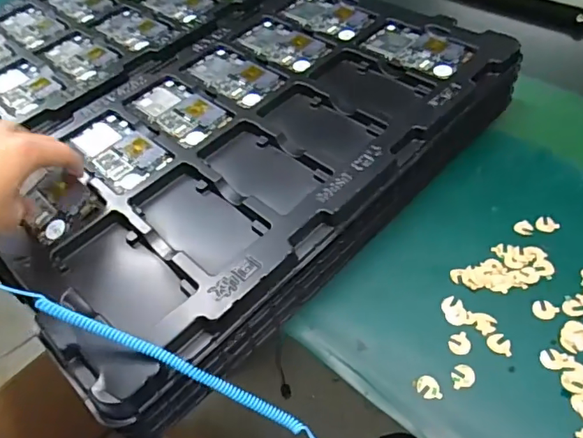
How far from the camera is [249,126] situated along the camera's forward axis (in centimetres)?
53.3

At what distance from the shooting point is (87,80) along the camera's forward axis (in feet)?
2.01

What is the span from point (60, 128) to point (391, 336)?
1.374 feet

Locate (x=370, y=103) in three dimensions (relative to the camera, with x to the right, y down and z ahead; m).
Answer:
(0.084, -0.121, 0.532)

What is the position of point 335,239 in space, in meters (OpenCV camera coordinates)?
(0.040, 0.018, 0.457)

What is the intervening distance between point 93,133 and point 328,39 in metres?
0.30

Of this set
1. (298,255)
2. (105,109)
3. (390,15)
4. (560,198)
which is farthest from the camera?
(390,15)

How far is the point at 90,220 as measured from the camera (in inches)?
18.52

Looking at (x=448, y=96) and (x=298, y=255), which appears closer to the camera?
(x=298, y=255)

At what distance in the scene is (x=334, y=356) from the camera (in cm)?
43.3

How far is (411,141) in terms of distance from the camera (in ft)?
1.63

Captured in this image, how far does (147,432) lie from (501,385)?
281 millimetres

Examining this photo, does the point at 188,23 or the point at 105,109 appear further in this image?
the point at 188,23

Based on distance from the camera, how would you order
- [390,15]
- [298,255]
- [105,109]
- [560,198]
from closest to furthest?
1. [298,255]
2. [560,198]
3. [105,109]
4. [390,15]

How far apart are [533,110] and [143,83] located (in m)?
0.47

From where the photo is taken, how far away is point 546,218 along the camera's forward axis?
1.651 feet

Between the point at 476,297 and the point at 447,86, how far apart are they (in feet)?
0.73

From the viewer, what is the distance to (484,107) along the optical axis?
560 mm

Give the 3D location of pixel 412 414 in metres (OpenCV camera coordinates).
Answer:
(0.096, 0.155, 0.399)

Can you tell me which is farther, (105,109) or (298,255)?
(105,109)

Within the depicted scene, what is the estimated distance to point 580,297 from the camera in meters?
0.45

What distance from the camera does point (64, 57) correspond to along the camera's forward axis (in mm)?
668

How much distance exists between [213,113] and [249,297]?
0.787 feet
